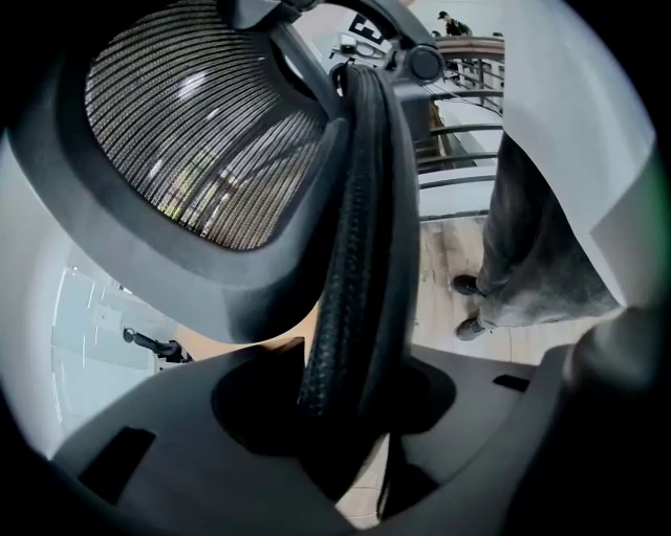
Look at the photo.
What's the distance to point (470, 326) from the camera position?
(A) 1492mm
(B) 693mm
B

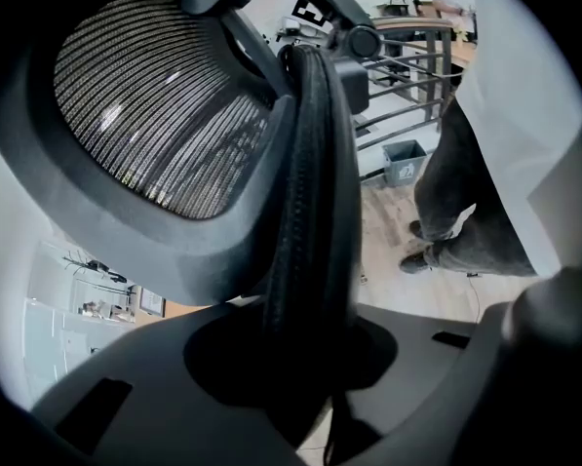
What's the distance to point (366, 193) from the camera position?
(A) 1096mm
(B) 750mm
A

